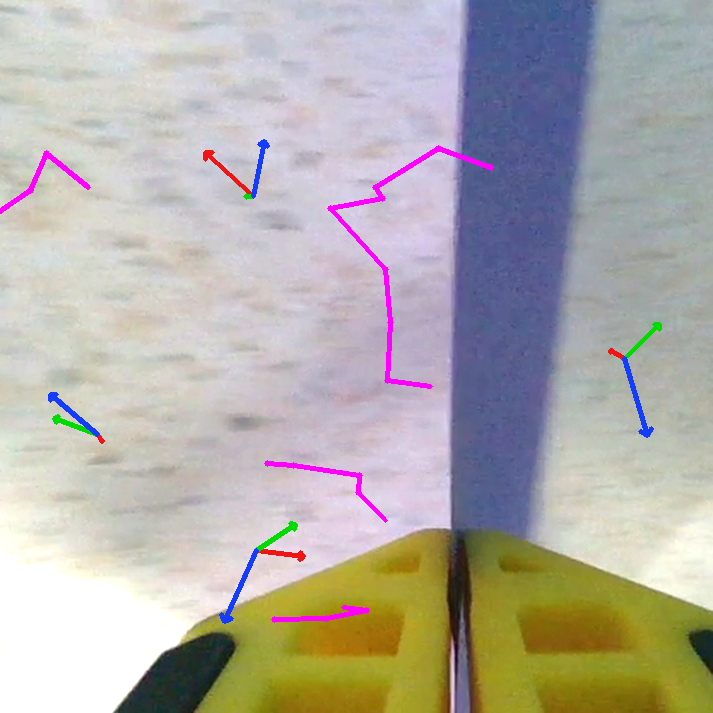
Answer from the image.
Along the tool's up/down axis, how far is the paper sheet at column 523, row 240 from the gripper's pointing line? Up 0.7 in.
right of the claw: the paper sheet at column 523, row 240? Yes.
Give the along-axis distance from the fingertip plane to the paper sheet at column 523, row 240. 3.1 in.
